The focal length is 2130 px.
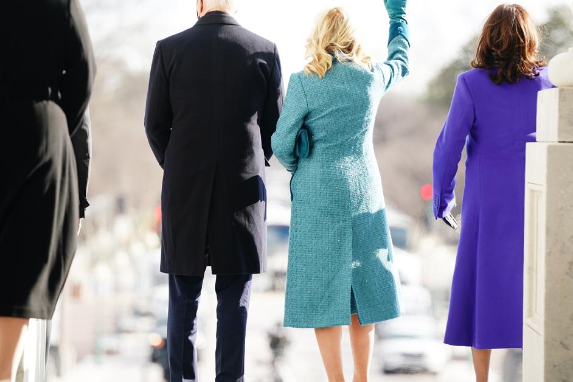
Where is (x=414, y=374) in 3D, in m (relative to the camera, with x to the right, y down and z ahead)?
(4.21, 6.03, 69.88)

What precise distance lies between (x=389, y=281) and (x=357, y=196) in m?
0.44

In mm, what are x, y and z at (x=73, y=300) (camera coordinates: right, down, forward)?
(-7090, 3641, 71112)

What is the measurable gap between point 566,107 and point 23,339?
220 cm

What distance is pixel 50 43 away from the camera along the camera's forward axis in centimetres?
694

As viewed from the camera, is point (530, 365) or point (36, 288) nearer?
point (36, 288)

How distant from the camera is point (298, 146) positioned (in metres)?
9.03

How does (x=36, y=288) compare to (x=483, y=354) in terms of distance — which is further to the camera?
(x=483, y=354)

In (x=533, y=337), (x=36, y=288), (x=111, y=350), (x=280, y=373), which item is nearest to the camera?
(x=36, y=288)

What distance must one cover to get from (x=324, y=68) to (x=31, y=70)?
2.22m

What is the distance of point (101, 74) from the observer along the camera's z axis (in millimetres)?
62229

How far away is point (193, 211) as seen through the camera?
9307 millimetres

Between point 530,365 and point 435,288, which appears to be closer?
point 530,365

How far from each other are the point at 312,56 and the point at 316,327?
47.5 inches

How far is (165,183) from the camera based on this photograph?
938 cm

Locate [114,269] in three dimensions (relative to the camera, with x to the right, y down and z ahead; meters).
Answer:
(-5.73, 2.63, 71.08)

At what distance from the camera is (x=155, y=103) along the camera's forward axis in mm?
9305

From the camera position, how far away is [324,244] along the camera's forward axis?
29.9 feet

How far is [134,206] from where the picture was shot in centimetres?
6873

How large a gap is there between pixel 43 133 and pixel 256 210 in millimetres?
2624

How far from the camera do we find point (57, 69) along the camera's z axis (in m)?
7.00

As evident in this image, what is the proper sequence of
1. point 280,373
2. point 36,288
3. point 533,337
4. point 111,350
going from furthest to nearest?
point 111,350, point 280,373, point 533,337, point 36,288

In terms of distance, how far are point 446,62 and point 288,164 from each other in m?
62.5
